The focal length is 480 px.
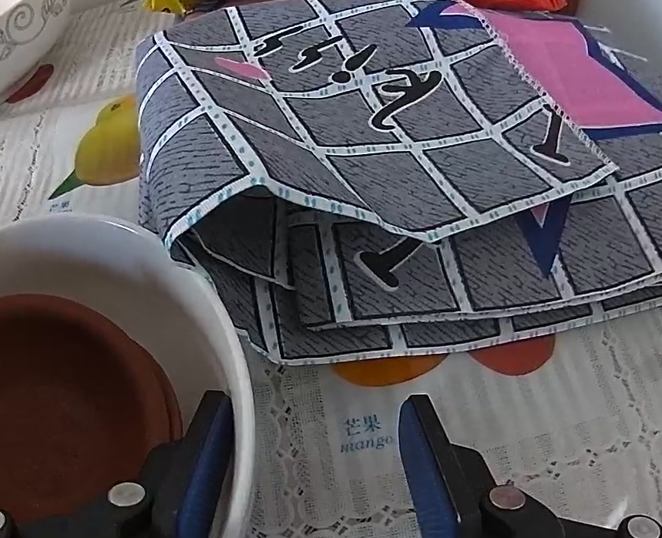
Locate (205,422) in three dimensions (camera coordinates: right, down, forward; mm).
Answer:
(-25, 31, 90)

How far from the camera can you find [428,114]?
0.187 metres

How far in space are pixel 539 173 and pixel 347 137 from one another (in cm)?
7.3

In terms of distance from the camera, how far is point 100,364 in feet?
0.367

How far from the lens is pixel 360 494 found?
0.133 metres

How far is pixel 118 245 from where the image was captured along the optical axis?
118mm

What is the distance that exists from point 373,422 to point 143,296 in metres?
0.081

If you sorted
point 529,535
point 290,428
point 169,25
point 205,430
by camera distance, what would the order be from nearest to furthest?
point 529,535
point 205,430
point 290,428
point 169,25

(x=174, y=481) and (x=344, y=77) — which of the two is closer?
(x=174, y=481)

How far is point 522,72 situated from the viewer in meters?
0.190

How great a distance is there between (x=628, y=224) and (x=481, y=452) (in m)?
0.103

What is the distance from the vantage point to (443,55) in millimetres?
199

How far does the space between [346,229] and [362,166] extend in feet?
0.072

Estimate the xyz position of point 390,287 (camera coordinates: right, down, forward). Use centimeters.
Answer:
(1.9, 0.6, 14.8)

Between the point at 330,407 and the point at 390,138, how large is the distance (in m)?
0.099

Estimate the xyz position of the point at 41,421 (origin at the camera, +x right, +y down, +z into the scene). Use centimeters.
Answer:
(-7.7, 4.0, 10.5)

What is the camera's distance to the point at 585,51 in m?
0.199

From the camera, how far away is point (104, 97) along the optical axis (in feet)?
0.844

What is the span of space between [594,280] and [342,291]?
91mm

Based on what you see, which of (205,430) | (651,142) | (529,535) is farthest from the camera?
(651,142)

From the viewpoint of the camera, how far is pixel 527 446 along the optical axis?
138 mm

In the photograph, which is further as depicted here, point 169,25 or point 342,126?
point 169,25

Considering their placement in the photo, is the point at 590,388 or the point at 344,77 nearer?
the point at 590,388
